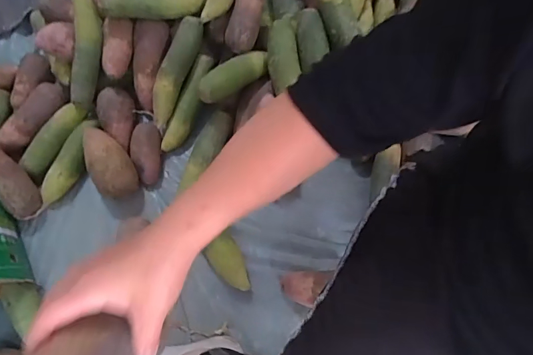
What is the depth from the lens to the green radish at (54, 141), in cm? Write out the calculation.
Edge pixels: (74, 105), (27, 173)
Physical span across the line of sight: about 16.9 cm
Span in the image = sqrt((74 - 27)^2 + (173 - 105)^2) = 83 px
Focal length: about 380 px
Depth = focal length * physical span / span in the image = 380 * 16.9 / 83 = 77.4 cm
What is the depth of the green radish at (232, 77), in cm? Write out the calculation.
Edge pixels: (198, 95), (266, 57)
Physical span across the line of sight: about 14.9 cm
Span in the image = sqrt((266 - 198)^2 + (95 - 57)^2) = 78 px
Depth = focal length * physical span / span in the image = 380 * 14.9 / 78 = 72.6 cm
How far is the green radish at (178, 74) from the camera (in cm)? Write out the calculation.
Edge pixels: (197, 18), (153, 120)
Physical span across the line of sight: about 22.1 cm
Span in the image = sqrt((197 - 153)^2 + (120 - 18)^2) = 111 px
Depth = focal length * physical span / span in the image = 380 * 22.1 / 111 = 75.7 cm
